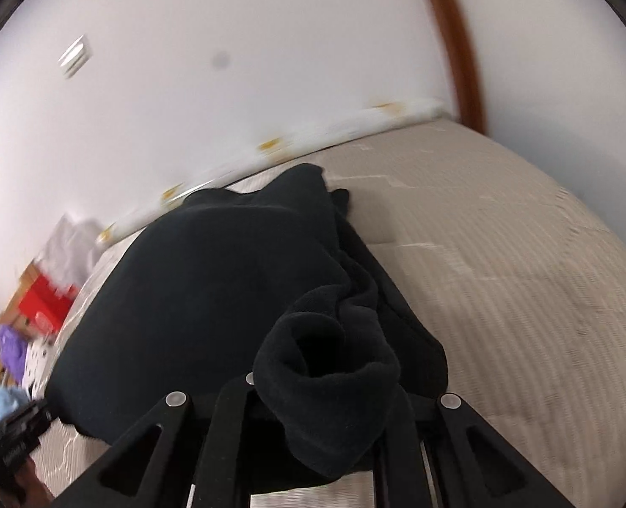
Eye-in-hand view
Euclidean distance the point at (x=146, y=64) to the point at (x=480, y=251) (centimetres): 63
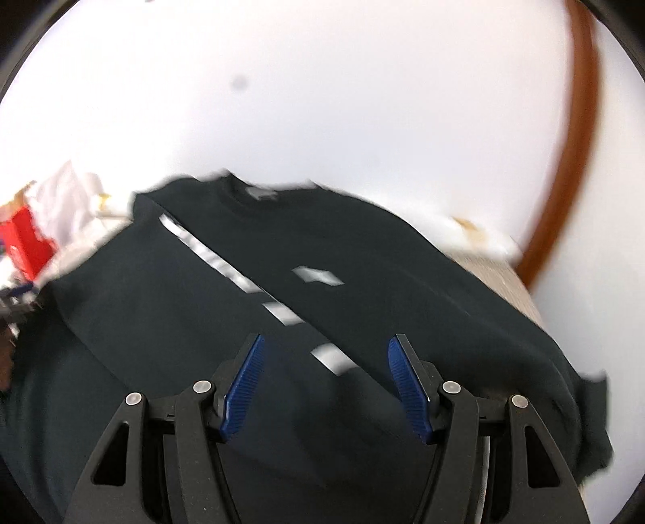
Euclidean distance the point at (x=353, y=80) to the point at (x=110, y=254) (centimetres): 47
